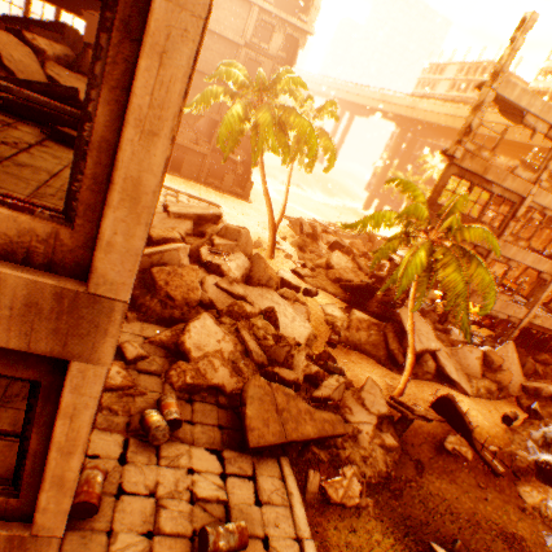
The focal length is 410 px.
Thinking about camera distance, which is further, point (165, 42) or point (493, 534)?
point (493, 534)

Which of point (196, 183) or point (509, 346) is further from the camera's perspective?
point (196, 183)

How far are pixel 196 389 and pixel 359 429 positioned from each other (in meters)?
5.98

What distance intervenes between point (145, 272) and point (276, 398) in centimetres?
702

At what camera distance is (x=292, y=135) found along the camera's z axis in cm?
3652

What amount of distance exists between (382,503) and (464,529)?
304cm

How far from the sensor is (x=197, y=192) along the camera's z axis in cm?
3784

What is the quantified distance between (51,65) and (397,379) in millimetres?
17467

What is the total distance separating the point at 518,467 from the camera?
16337 millimetres

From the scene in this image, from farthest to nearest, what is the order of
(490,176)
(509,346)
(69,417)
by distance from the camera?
1. (509,346)
2. (490,176)
3. (69,417)

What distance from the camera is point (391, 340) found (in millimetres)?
20973

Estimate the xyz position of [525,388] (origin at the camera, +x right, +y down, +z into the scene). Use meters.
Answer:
(13.85, 6.31, 22.69)

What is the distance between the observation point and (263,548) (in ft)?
28.3

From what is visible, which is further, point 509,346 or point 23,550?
point 509,346

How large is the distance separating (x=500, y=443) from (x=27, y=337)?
65.3ft

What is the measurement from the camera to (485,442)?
17264mm

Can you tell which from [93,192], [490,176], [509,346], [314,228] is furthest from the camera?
[314,228]

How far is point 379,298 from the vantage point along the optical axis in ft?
74.1

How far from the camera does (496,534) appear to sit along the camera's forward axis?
42.3 feet

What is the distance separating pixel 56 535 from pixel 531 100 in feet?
75.8

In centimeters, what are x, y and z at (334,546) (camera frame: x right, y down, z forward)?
(143, 661, 960)

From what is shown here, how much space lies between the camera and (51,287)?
3.09 meters

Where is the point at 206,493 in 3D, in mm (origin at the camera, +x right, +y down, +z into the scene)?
(-1620, 5079, 9255)
